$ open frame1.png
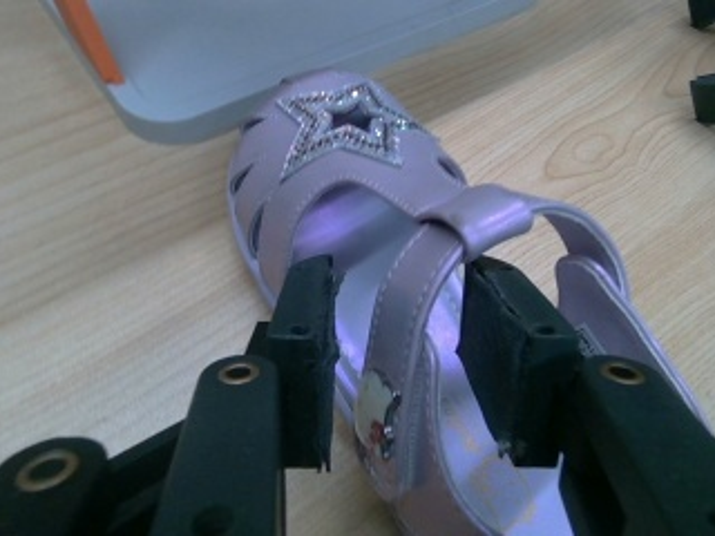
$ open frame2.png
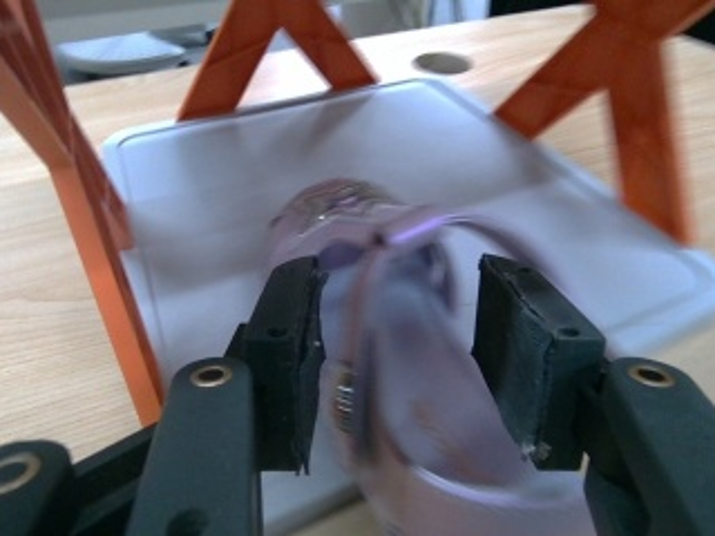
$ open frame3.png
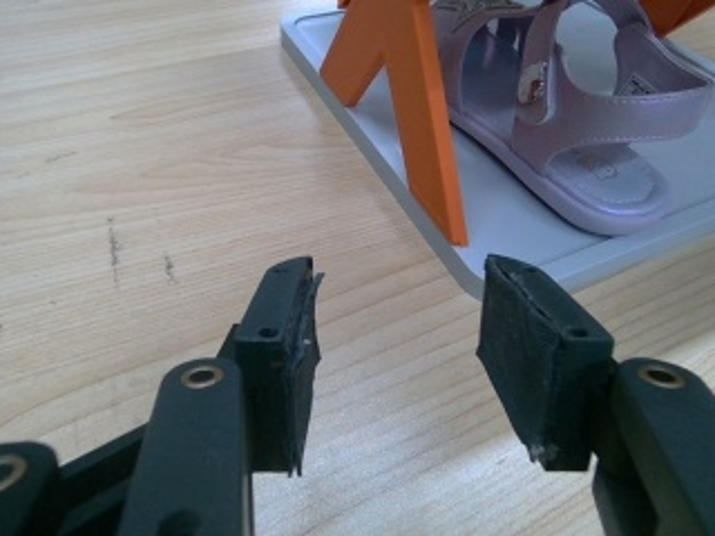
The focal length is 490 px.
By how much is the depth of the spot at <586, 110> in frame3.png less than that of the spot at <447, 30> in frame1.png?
5.8 cm
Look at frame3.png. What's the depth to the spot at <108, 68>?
29.3 cm
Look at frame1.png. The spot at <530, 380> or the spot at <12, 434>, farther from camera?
The spot at <12, 434>
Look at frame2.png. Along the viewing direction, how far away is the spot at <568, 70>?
25.2 cm
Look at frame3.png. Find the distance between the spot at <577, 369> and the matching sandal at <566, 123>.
14.4 cm
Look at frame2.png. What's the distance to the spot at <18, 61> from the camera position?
10.4 cm
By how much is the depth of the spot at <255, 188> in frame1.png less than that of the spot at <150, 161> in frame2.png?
13.3 cm
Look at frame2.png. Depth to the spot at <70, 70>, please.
177.3 cm
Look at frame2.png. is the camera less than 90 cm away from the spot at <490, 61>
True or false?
True
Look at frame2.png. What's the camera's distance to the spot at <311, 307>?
8.9 cm
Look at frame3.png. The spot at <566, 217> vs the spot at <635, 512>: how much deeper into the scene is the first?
14.6 cm
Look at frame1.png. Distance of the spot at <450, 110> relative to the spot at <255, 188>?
11.4 cm
